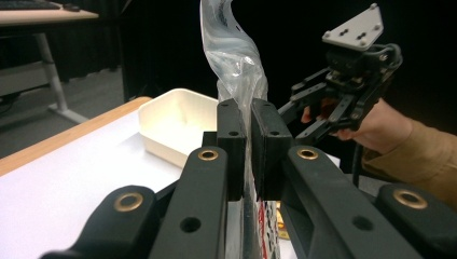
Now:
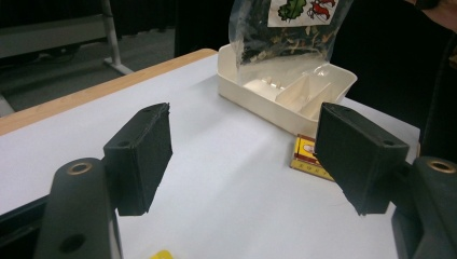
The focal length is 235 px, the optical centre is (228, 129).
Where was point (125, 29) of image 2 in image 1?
[73, 72]
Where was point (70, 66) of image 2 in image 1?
[7, 117]
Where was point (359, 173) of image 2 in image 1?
on the gripper
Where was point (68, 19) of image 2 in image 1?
[0, 70]
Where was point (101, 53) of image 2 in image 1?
[45, 99]
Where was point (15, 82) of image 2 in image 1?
out of view
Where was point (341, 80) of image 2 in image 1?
hidden
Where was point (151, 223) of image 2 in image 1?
out of view
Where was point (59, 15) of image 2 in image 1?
out of view
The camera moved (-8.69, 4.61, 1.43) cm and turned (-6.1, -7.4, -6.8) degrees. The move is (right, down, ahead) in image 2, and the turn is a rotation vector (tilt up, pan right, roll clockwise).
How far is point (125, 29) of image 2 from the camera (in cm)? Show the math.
Match in image 1: (73, 72)
Lens distortion: small
Without the rotation = (73, 72) rotated by (6.1, 7.4, 6.8) degrees = (118, 34)
Parallax in x = 118 - 125 = -7 px, too small to triangulate
Depth by eye ~ 221.0 cm
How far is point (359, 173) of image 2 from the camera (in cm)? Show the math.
Match in image 1: it moves with the camera, so can't triangulate
Depth by eye ~ 8.3 cm
